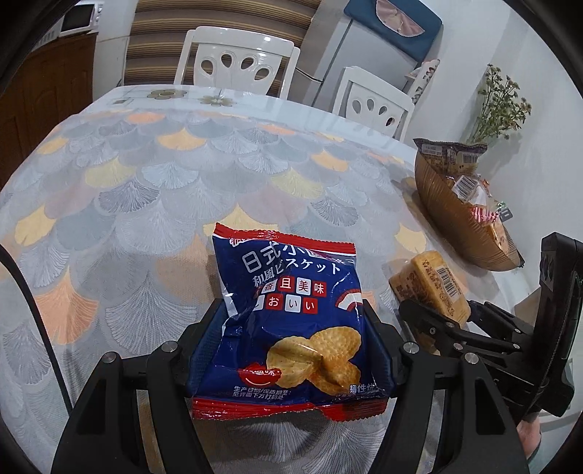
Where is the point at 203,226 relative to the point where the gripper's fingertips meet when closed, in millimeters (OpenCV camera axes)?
(-61, -47, 22)

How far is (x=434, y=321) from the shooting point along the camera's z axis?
123mm

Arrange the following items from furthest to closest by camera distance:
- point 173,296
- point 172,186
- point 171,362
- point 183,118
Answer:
point 183,118
point 172,186
point 173,296
point 171,362

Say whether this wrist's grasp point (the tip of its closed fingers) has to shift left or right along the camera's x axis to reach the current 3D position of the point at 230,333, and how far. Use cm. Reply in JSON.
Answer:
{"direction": "left", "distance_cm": 2.5}

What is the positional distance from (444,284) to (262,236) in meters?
0.15

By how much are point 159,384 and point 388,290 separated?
0.575 feet

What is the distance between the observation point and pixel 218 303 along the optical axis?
101 mm

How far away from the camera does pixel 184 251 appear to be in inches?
5.30

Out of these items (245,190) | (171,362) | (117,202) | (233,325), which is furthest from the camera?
(245,190)

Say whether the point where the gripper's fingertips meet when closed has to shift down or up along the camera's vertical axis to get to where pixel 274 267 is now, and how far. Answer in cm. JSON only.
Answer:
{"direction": "up", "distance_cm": 2.4}

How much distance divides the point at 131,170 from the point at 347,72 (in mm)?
701

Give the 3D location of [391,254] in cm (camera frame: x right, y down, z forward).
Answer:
(10.1, 1.0, 20.6)

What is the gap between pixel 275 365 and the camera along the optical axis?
7.8 cm

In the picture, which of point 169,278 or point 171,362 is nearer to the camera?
point 171,362

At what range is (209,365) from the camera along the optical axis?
7.4 centimetres

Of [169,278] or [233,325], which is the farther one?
[169,278]

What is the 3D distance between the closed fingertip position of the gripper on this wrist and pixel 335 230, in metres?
0.09

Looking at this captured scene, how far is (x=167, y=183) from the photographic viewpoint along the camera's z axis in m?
0.17

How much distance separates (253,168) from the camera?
21.6cm

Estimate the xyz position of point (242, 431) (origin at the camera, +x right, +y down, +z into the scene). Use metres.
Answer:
(-0.023, 0.093, 0.080)

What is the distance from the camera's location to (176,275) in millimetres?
123

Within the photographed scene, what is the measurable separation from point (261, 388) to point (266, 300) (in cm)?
3.8

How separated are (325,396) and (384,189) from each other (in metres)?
0.28

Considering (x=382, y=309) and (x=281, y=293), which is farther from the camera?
(x=382, y=309)

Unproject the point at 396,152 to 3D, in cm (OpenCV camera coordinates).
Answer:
(28.5, -24.2, 50.9)

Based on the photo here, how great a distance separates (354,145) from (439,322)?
0.37m

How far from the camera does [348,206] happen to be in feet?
0.76
